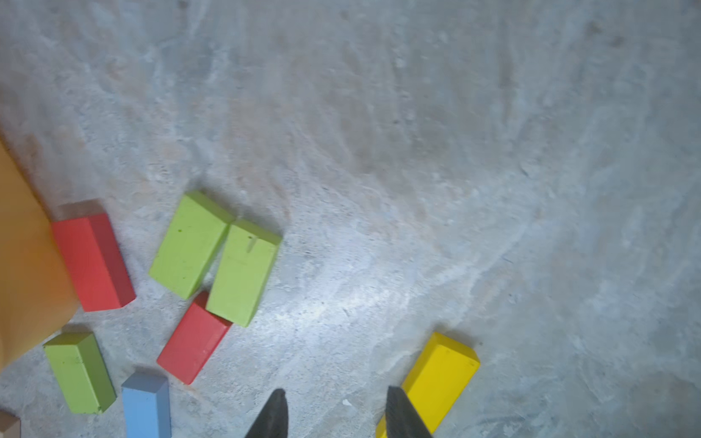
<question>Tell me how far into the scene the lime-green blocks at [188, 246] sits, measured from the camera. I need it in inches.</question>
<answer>Approx. 6.8 in</answer>
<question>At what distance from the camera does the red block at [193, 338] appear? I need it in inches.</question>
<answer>Approx. 7.4 in</answer>
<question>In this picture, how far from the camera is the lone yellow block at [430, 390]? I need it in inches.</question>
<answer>Approx. 7.2 in</answer>
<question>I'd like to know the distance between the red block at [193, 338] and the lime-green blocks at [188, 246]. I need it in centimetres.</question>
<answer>Approx. 6.3 cm</answer>
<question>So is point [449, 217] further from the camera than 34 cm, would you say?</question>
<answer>No</answer>
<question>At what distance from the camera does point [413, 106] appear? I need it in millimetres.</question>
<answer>Approx. 161 mm</answer>
